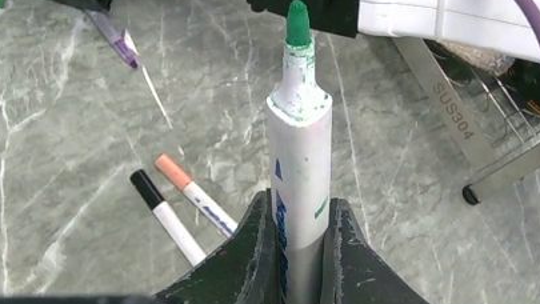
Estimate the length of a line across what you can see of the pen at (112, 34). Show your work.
Actual size ≈ 5.7 cm
Edge pixels: (94, 11), (138, 65)
Apparent size = √((138 − 94)² + (65 − 11)²) = 70 px
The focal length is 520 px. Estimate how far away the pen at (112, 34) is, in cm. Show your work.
Distance = focal length × actual size / apparent size = 520 × 5.7 / 70 = 42.3 cm
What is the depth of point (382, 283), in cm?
9.0
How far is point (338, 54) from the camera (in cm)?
56.7
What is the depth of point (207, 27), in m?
0.491
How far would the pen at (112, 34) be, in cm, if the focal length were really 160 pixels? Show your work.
Distance = focal length × actual size / apparent size = 160 × 5.7 / 70 = 13.0 cm
